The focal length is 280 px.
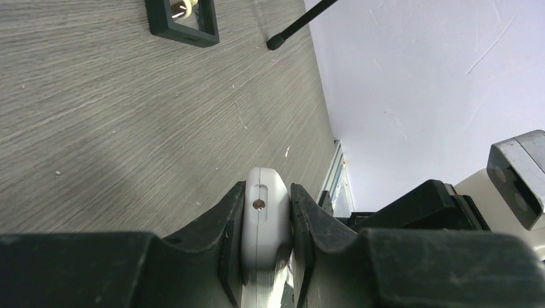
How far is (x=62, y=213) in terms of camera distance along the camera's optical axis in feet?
0.53

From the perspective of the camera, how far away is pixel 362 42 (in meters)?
0.62

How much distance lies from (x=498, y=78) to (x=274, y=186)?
67.5cm

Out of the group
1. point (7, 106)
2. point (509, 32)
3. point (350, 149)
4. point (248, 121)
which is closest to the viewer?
point (7, 106)

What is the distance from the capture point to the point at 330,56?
2.147 feet

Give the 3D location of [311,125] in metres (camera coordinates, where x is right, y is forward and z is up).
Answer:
(0.081, 0.580, 0.060)

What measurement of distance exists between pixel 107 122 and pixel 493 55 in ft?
2.27

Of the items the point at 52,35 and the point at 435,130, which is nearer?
the point at 52,35

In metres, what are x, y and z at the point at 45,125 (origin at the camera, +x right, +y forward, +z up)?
(-0.130, 0.157, 0.016)

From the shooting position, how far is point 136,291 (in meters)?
0.03

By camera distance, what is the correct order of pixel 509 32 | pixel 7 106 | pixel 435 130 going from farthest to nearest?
pixel 435 130 > pixel 509 32 > pixel 7 106

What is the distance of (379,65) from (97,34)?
58.6cm

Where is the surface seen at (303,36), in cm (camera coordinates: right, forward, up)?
(6.4, 57.6, 24.3)

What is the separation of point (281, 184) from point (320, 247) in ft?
0.22

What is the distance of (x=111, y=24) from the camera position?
0.20 metres

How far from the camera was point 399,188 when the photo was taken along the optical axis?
78.7 centimetres

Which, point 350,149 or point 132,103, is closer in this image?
point 132,103

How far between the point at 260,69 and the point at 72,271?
38.8cm

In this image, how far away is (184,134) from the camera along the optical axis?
0.26m

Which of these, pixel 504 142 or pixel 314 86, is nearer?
pixel 504 142

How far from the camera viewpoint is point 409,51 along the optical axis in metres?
0.60

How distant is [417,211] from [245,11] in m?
0.32

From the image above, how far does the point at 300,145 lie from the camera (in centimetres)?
51.6
